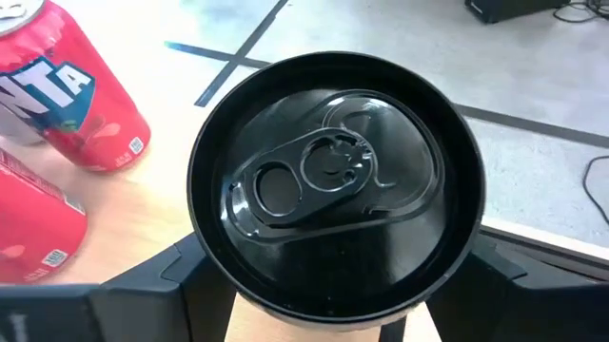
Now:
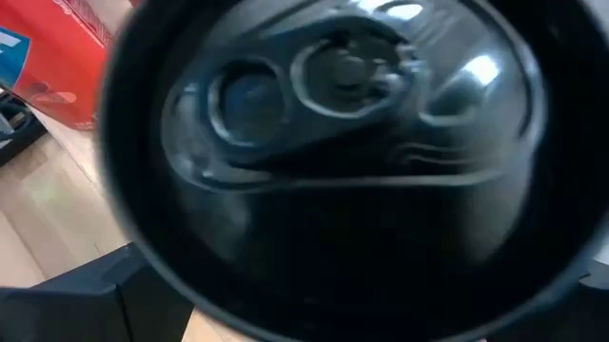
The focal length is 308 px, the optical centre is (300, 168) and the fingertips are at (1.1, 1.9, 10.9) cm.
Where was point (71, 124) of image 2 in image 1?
[17, 279]
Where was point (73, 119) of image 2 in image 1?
[19, 272]
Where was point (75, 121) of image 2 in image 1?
[22, 273]
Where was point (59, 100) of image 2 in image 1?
[3, 257]
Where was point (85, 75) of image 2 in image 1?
[30, 224]
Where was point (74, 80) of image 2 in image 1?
[22, 231]
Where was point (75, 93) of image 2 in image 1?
[23, 244]
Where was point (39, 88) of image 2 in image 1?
out of view
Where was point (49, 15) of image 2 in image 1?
out of view
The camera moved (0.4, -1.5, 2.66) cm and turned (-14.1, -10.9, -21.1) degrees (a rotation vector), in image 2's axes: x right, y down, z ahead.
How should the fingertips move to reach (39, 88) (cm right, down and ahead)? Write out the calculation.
Same point in image 1: out of view, so can't triangulate
Estimated depth ≈ 15.8 cm
Right of the camera ≈ -13.6 cm
Down from the camera ≈ -4.2 cm
From the fingertips = (right, down, depth) - fingertips = (-13.6, -4.2, 15.8) - (1.1, 1.9, 10.9) = (-14.7, -6.1, 4.9) cm
Between the fingers? no
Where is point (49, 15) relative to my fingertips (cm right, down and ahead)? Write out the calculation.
Same point in image 1: out of view, so can't triangulate
Estimated depth ≈ 14.0 cm
Right of the camera ≈ -11.6 cm
Down from the camera ≈ -7.1 cm
From the fingertips = (right, down, depth) - fingertips = (-11.6, -7.1, 14.0) - (1.1, 1.9, 10.9) = (-12.7, -9.0, 3.1) cm
Between the fingers? no
